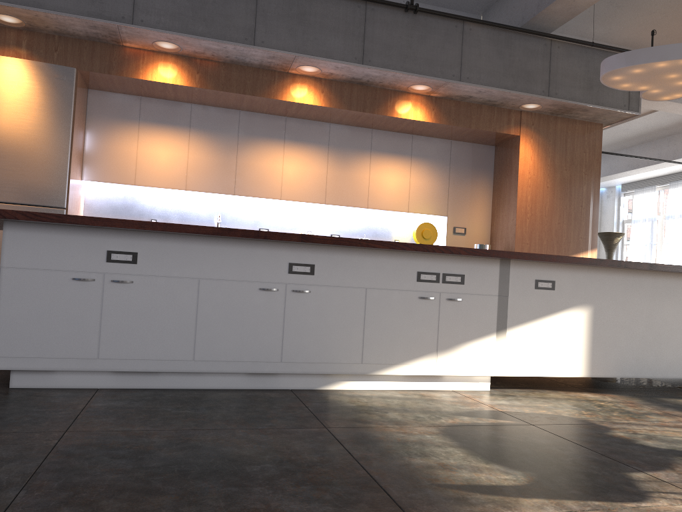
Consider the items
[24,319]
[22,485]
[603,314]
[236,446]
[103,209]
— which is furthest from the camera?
[103,209]

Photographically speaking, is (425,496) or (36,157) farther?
(36,157)

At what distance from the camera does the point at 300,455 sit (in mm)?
2283

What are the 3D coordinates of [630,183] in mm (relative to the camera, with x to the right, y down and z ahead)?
(7313, -2376, 16327)

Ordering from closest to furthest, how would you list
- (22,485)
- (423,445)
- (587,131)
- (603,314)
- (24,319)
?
(22,485) → (423,445) → (24,319) → (603,314) → (587,131)

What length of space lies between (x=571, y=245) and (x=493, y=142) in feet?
4.85

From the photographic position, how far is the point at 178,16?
16.5 ft

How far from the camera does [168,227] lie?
3.32 meters

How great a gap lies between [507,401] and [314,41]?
11.8 feet

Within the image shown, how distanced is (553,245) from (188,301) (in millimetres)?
4490

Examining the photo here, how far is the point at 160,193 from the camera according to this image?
6.16m

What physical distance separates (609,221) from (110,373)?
1628 centimetres

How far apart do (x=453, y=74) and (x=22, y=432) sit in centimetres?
479

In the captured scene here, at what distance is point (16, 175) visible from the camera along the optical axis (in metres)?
5.02

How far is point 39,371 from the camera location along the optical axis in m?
3.28

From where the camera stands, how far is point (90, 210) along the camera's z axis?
5.96 m

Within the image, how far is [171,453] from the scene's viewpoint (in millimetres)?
2212

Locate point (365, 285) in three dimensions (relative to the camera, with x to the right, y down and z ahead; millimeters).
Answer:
(-5, 107, 3777)

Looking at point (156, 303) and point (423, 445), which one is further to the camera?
point (156, 303)

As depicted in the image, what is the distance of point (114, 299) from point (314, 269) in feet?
3.83

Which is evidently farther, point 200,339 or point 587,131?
point 587,131

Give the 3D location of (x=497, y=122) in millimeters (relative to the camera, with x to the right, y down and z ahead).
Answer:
(1433, -1603, 6456)

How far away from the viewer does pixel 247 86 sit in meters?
5.67
